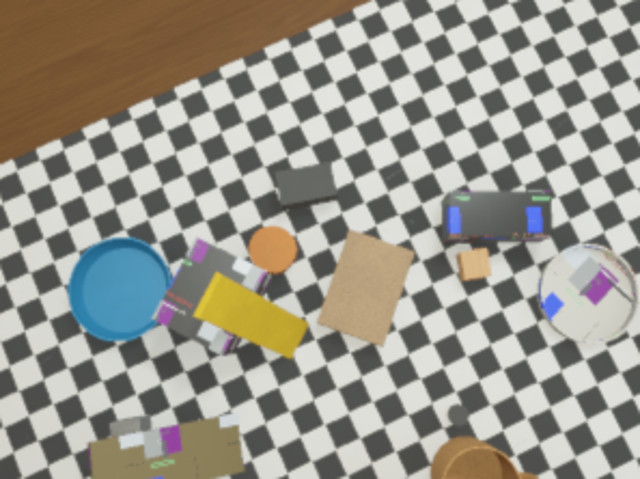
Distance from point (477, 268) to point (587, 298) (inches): 5.6 inches
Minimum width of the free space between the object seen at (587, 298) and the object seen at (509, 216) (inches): 0.9 inches
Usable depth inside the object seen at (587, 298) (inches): 0.7 inches
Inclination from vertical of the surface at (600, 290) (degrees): 90°
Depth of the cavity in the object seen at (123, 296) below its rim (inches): 1.0 inches
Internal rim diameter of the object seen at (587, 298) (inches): 4.4 inches
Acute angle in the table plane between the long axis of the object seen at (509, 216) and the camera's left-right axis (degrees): 0°
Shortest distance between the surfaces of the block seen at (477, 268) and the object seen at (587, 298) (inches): 2.4 inches
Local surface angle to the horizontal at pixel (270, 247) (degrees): 0°
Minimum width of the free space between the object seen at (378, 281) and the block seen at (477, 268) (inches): 2.1 inches
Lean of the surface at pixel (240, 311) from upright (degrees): 26°
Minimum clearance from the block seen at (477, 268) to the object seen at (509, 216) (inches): 0.4 inches
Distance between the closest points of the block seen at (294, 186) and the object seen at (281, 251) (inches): 0.9 inches
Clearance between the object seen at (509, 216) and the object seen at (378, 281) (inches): 1.5 inches
